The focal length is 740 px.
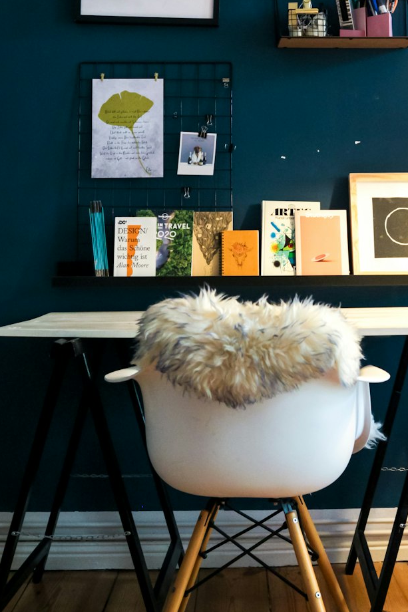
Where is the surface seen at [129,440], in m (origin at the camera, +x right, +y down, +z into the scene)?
(-0.22, 0.41, 2.32)

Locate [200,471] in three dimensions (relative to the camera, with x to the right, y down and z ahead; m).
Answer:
(-0.01, 0.34, 1.55)

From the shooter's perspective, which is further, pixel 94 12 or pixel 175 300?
pixel 94 12

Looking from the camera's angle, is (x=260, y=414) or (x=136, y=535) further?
(x=136, y=535)

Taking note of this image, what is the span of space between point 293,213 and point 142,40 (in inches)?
28.2

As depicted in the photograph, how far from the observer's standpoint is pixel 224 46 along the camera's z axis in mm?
2237

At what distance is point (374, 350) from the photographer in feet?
7.47

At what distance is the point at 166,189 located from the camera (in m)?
2.27

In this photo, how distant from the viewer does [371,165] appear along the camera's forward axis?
7.36ft

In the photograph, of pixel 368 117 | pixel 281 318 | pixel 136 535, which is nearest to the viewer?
pixel 281 318

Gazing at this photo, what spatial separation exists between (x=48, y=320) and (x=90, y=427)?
436 mm

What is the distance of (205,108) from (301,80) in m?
0.31

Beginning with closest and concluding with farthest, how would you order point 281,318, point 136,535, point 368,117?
point 281,318 → point 136,535 → point 368,117

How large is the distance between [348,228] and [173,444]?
99cm

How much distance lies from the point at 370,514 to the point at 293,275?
0.78 meters

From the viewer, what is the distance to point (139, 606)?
210 centimetres

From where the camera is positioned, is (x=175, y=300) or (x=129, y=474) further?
(x=129, y=474)

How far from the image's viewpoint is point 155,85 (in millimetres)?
2240

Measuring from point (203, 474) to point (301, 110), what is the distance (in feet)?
3.97

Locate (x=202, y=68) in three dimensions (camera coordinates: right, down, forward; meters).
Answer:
(-0.01, -0.74, 2.24)

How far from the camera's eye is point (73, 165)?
7.47 ft

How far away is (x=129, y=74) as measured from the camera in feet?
7.41

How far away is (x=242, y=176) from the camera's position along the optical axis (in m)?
2.26
